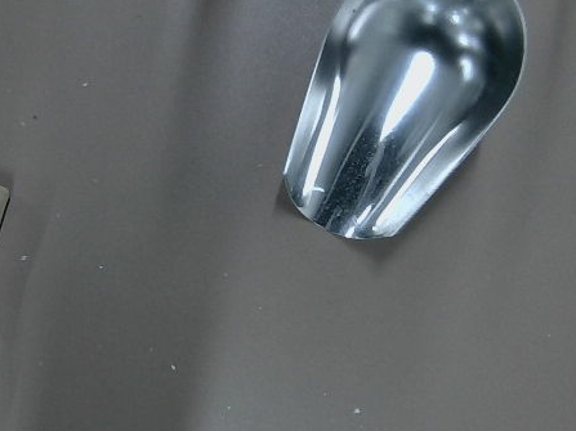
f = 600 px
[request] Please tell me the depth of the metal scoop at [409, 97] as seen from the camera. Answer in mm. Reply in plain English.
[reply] The metal scoop at [409, 97] sits about 312 millimeters away.
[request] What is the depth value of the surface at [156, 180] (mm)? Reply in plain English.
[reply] Its depth is about 332 millimeters.
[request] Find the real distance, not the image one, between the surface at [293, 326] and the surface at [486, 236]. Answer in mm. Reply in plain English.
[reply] It comes to 119 millimeters.
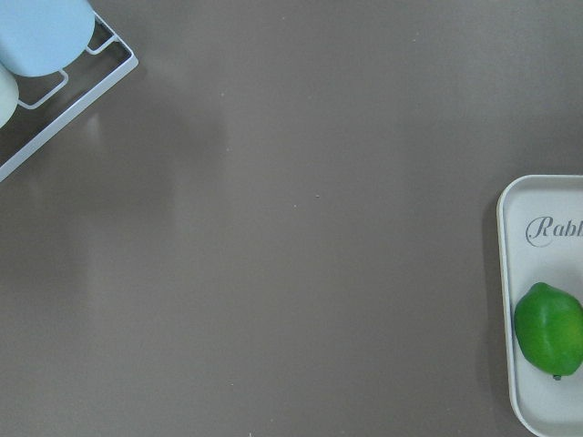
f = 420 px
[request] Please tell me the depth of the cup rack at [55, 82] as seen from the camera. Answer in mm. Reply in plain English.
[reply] The cup rack at [55, 82] sits about 384 millimeters away.
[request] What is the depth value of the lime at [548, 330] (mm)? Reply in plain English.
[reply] Its depth is about 324 millimeters.
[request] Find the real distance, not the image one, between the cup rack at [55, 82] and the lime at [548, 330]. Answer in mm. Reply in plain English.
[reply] It comes to 467 millimeters.
